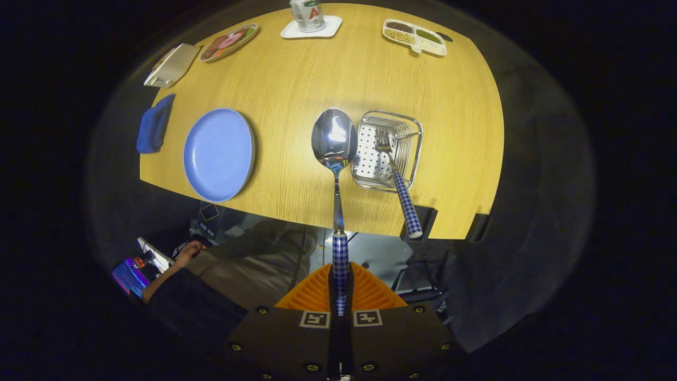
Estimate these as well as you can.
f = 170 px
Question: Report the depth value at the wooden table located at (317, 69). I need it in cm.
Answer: 24.2

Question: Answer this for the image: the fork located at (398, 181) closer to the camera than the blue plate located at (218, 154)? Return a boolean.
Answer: true

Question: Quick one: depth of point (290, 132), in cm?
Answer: 27.9

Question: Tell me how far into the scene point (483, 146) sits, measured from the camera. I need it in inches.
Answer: 10.5

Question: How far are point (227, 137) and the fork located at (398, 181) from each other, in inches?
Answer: 12.9

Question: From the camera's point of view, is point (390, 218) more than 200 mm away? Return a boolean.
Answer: true

